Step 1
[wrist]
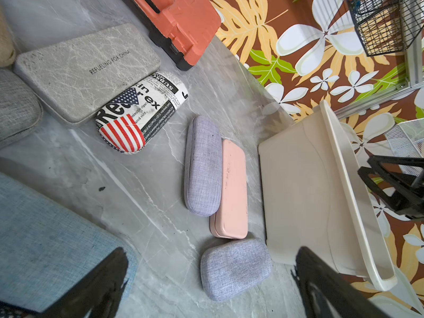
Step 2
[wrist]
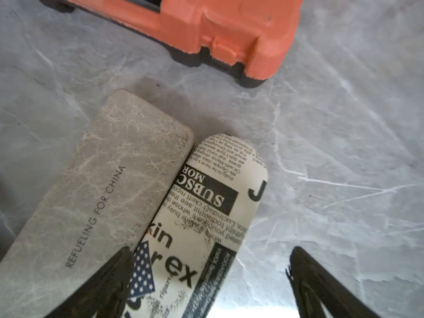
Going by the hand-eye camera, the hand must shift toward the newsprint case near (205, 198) up.
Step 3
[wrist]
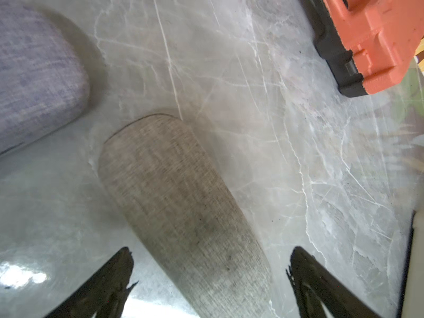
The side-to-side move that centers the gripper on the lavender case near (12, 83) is 84 mm to the left.
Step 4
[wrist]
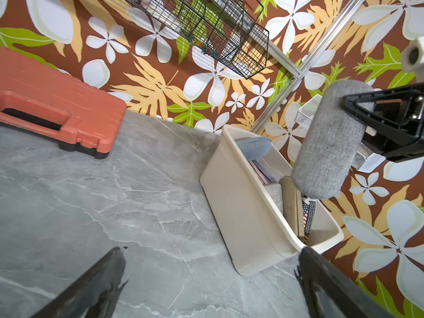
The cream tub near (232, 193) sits 411 mm from the camera.
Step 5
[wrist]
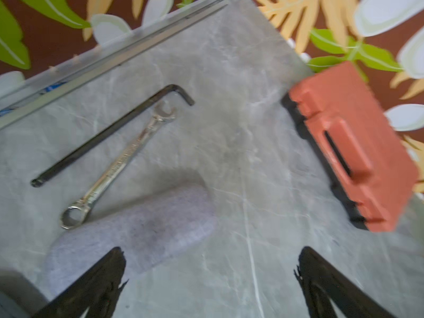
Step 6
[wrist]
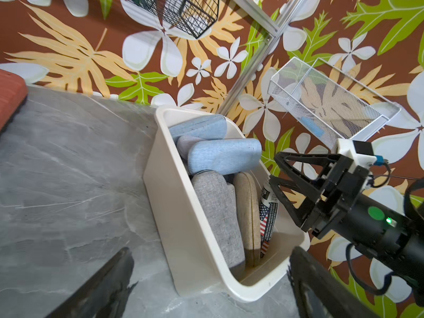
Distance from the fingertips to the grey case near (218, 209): 166 mm.
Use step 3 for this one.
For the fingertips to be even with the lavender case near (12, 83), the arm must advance 18 mm.
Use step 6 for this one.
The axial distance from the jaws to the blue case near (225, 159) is 206 mm.
